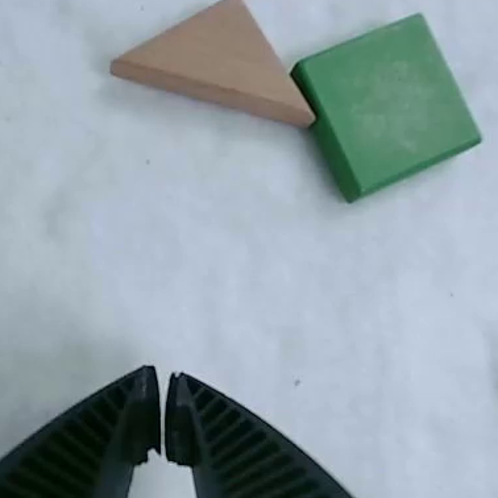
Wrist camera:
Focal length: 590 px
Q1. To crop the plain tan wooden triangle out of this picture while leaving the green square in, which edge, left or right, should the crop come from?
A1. left

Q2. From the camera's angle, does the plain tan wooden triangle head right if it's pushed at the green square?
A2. yes

